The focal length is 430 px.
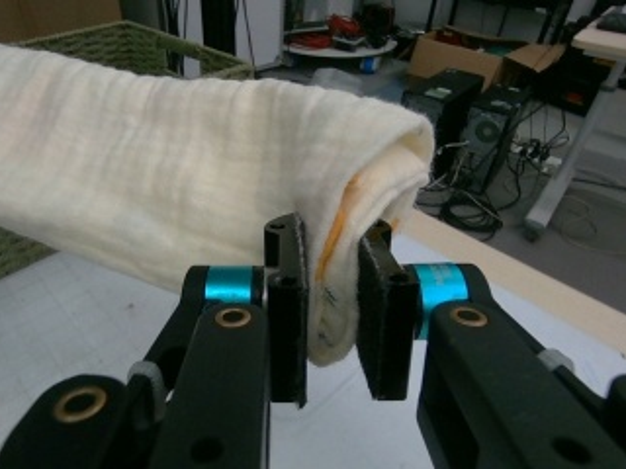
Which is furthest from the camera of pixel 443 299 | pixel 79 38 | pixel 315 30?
pixel 315 30

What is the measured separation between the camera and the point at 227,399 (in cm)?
5.1

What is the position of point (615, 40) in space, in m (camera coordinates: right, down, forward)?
(0.784, -0.508, 1.167)

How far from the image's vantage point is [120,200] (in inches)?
5.78

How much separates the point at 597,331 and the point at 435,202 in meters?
1.363

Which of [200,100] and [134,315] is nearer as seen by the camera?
[200,100]

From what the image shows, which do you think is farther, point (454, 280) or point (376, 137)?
point (376, 137)

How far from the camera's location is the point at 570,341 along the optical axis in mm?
344

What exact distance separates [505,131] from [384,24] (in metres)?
1.804

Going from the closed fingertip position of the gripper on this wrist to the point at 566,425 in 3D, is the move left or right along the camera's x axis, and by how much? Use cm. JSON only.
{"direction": "right", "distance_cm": 2.8}

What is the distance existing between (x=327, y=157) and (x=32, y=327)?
0.993ft

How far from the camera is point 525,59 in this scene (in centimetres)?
228.1

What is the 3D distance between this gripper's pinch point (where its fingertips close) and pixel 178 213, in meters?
0.056

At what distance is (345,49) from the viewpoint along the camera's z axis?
2768mm

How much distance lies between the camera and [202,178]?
0.146 m

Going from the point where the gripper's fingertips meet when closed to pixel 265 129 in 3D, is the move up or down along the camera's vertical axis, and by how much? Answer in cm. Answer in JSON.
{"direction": "up", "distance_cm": 4.2}

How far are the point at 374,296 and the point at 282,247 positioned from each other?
2.2 centimetres

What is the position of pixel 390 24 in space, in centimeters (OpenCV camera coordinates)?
(53.3, -146.9, 300.7)

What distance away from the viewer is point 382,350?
0.266ft

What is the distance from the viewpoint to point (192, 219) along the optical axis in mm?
141

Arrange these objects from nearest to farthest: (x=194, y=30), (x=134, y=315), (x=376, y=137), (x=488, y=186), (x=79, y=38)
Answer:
(x=376, y=137)
(x=134, y=315)
(x=79, y=38)
(x=194, y=30)
(x=488, y=186)

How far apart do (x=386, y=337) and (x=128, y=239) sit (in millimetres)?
100

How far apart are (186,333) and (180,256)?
0.237 feet

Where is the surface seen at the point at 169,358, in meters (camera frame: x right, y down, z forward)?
(-0.023, 0.020, 0.067)

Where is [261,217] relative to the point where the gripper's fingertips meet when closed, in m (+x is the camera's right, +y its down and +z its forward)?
(-0.017, -0.012, 0.025)

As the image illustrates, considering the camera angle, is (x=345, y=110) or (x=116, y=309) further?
(x=116, y=309)

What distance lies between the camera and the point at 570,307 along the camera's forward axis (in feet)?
1.255
